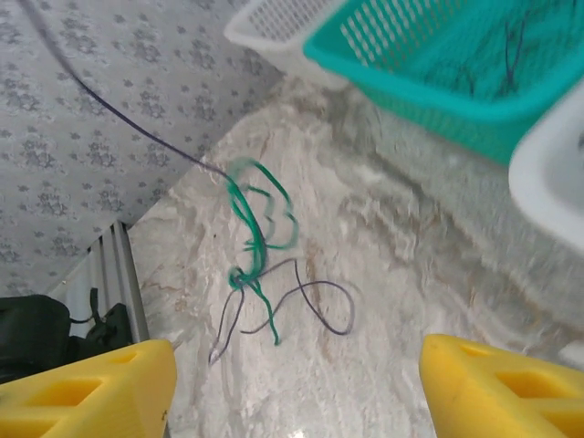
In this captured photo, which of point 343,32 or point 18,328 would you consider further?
point 343,32

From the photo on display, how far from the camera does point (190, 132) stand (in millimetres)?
627

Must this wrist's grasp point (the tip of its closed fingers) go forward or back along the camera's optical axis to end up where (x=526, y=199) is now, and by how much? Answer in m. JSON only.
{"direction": "forward", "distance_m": 0.067}

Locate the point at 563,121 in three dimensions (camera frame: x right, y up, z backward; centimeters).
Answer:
(13.3, 4.8, -17.4)

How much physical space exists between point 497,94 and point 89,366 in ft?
1.22

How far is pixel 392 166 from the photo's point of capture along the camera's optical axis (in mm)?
355

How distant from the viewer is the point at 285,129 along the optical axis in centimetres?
49.8

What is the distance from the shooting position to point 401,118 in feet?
1.26

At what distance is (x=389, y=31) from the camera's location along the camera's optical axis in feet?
1.28

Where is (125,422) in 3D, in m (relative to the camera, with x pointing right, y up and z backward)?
(-0.033, -0.040, -0.069)

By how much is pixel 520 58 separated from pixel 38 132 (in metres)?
0.62

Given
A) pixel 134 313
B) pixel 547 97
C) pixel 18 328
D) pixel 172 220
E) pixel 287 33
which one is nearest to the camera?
pixel 547 97

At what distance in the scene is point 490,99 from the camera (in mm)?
326

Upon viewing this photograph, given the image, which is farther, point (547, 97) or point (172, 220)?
point (172, 220)

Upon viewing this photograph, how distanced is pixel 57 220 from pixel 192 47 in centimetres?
36.4

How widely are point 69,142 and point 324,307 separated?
483mm

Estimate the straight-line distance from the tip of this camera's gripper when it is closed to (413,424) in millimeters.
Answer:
183

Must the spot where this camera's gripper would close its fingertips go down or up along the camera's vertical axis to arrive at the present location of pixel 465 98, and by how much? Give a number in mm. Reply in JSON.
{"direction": "up", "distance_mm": 108}

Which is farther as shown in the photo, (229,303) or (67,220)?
(67,220)

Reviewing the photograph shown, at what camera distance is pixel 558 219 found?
0.488ft

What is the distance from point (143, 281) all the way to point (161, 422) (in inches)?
17.38

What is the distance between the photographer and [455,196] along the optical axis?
29.9 cm

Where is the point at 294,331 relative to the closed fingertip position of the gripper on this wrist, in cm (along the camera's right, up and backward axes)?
(0.0, -6.4, -22.2)

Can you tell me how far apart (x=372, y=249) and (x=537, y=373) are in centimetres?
24.7

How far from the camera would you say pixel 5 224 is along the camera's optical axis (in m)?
0.56

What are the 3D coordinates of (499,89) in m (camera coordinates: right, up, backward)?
(0.191, 0.120, -0.326)

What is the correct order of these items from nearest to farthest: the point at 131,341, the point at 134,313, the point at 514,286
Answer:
the point at 514,286
the point at 131,341
the point at 134,313
